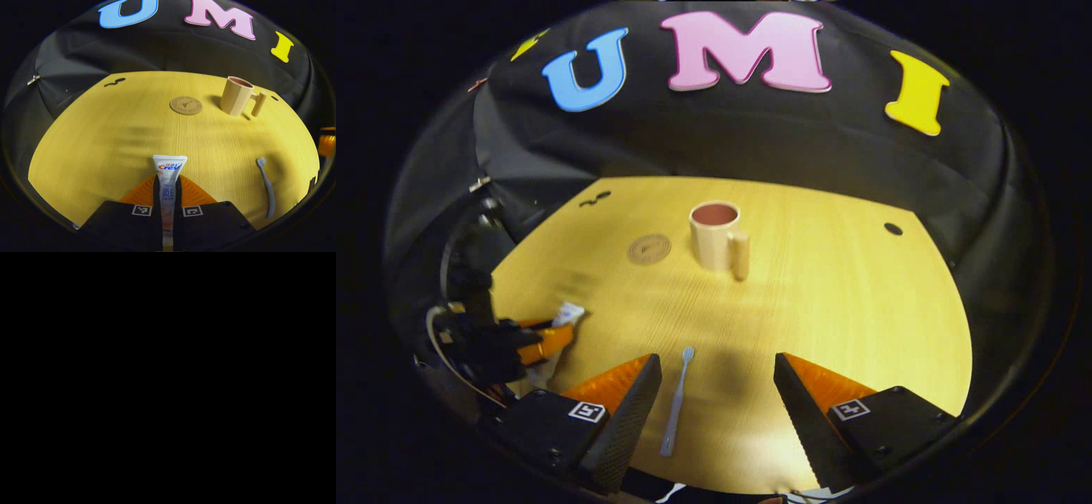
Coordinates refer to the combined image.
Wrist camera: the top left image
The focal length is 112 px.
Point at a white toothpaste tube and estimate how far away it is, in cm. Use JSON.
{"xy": [169, 165], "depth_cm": 13.4}
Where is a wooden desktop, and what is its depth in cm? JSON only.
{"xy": [102, 132], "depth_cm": 23.3}
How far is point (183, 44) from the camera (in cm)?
37.9
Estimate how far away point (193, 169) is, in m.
0.180
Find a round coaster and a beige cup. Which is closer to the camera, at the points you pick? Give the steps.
Round coaster: at (185, 105), depth ~ 30.9 cm
Beige cup: at (236, 95), depth ~ 24.4 cm
Comparison: 24.4 < 30.9
Closer: beige cup
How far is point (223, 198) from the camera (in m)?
0.136
